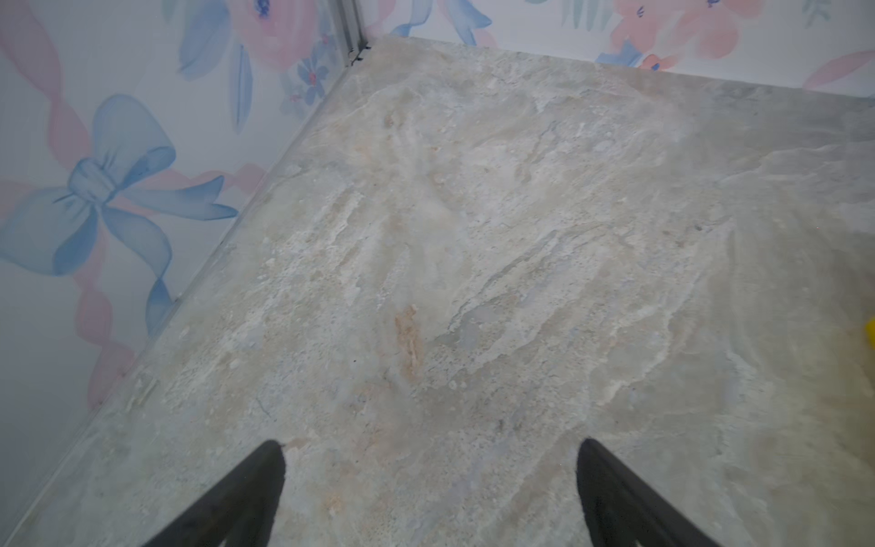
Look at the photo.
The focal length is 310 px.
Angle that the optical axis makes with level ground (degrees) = 60
